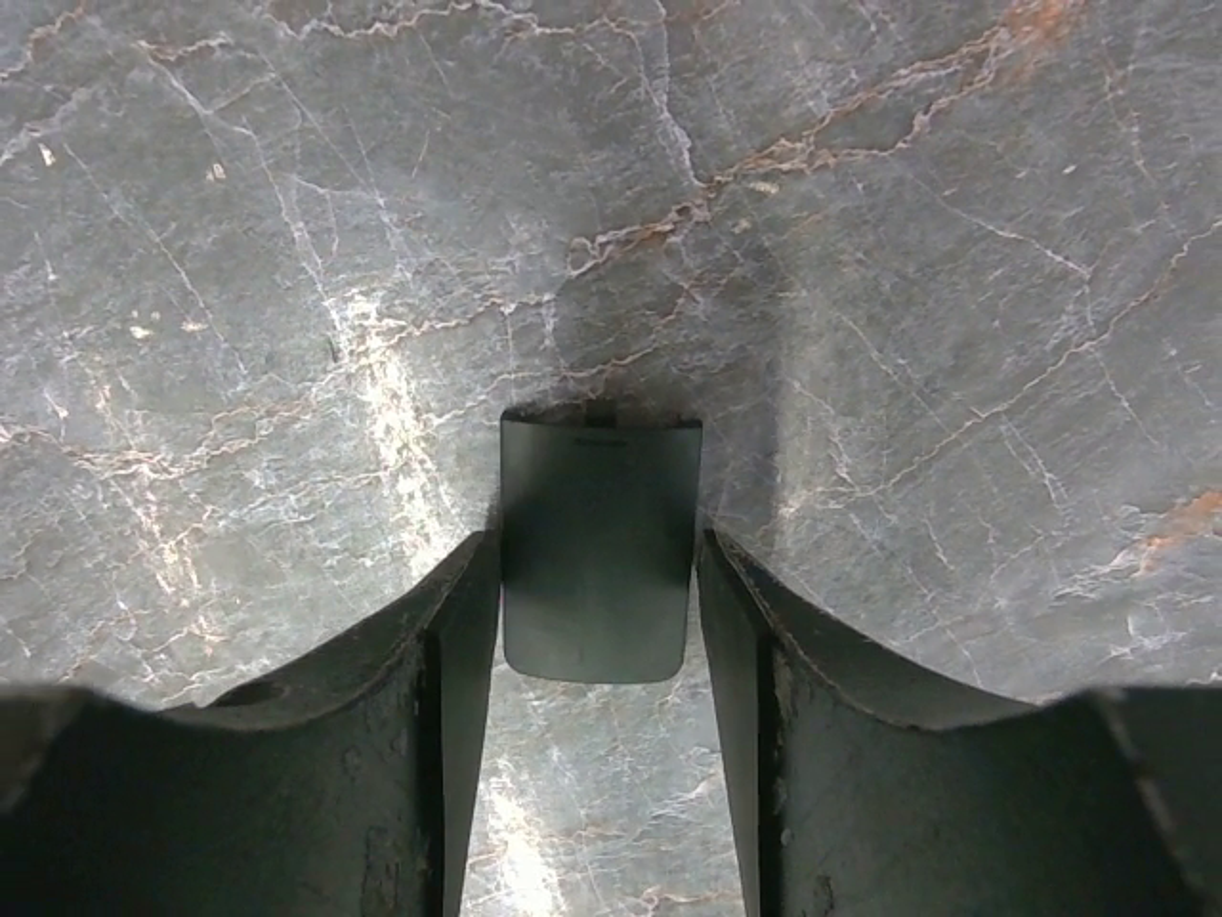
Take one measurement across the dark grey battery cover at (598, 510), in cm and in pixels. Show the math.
Physical span: about 5.8 cm
Edge pixels: (594, 683), (602, 402)
Span in pixels = sqrt((602 - 594)^2 + (683 - 402)^2) = 281 px
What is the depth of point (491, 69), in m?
0.125
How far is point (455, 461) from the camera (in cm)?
14.8
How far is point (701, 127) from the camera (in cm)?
12.7
